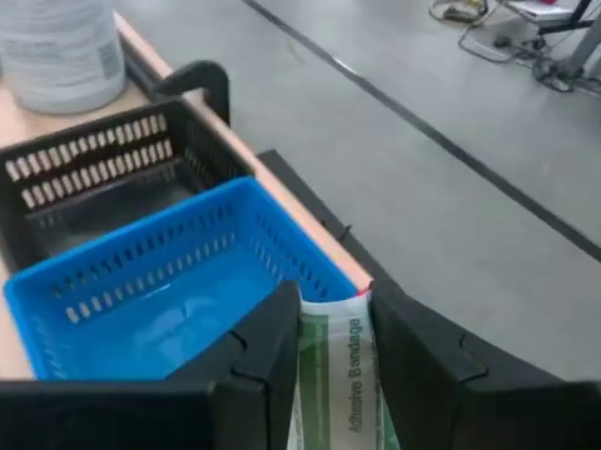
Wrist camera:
Input: Distance, the surface at <377, 171> to the blue bin at <145, 300>?
[a] 0.94m
[b] 1.56m
Output: b
Input: So how far is the surface at <560, 80> from the green-and-white bandage packet at <336, 368>?
[a] 6.07m
[b] 2.95m
Output: b
Input: What is the depth value of the surface at <415, 221>?
[a] 2.73m
[b] 0.91m
[c] 1.57m
Output: c
Input: Is the blue bin at <145, 300> less than 0.11m out from the lens?
[a] Yes
[b] No
Output: b
Input: Taking depth into account, what's the distance between the surface at <347, 70> and the surface at <590, 99>?
[a] 1.41m
[b] 0.71m
Output: a
Input: depth check: the surface at <386, 20> beyond the green-and-white bandage packet at <336, 368>?
[a] No
[b] Yes
Output: b
Input: Judging from the image, how far is the surface at <415, 221> from the surface at <386, 20>?
[a] 2.64m
[b] 1.81m
[c] 3.86m
Output: b
